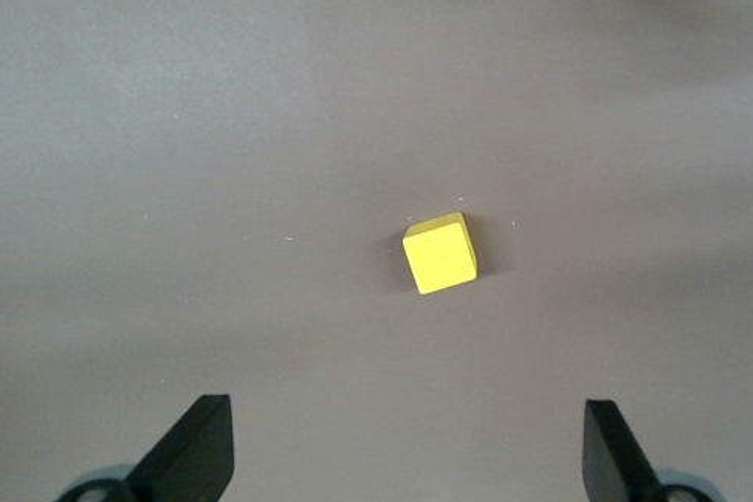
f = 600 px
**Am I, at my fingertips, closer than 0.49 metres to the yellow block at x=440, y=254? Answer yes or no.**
yes

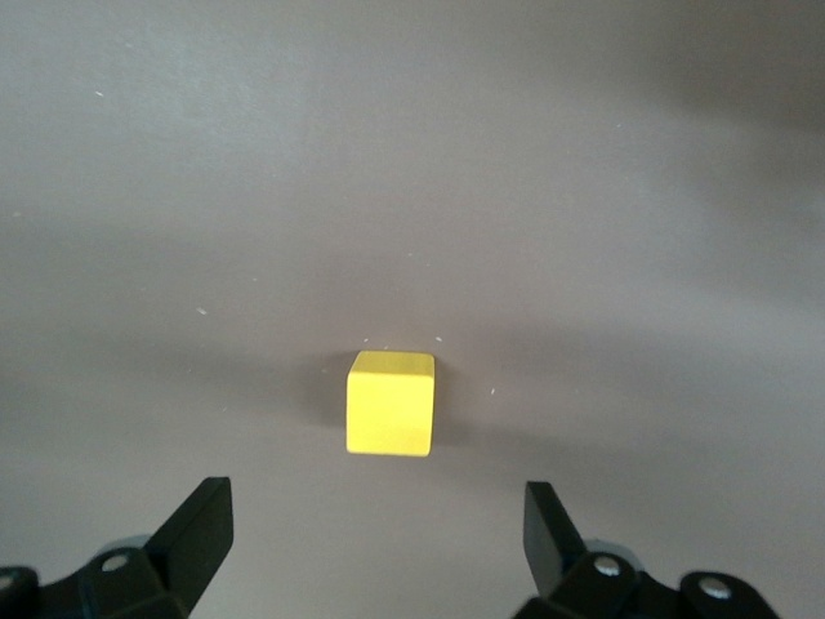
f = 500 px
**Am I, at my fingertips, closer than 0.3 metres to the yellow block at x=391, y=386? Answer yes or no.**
yes

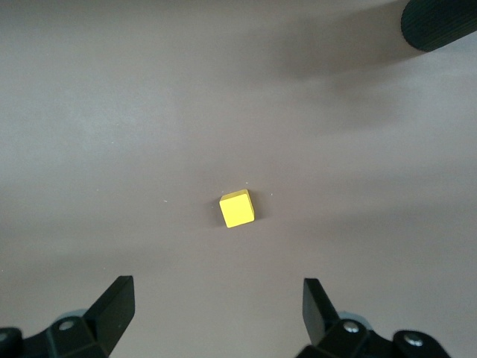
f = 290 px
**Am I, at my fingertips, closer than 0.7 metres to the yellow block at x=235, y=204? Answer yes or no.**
yes

